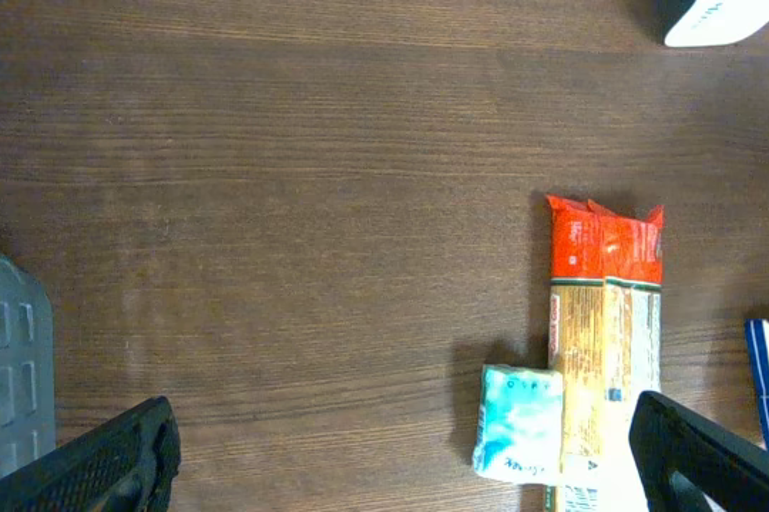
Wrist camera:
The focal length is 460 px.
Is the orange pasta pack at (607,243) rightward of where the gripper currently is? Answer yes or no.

Yes

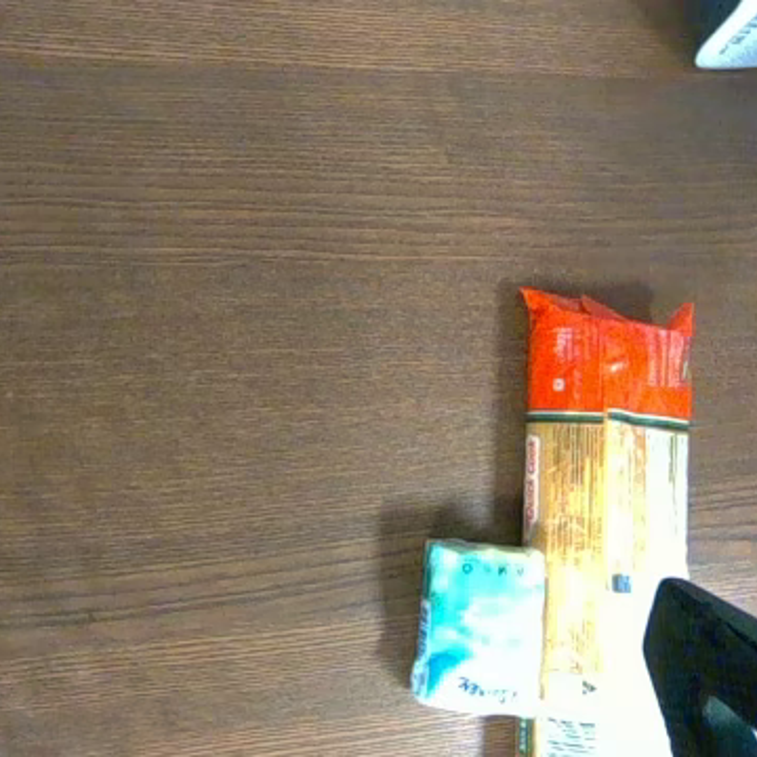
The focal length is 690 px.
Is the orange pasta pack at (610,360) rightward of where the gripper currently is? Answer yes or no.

Yes

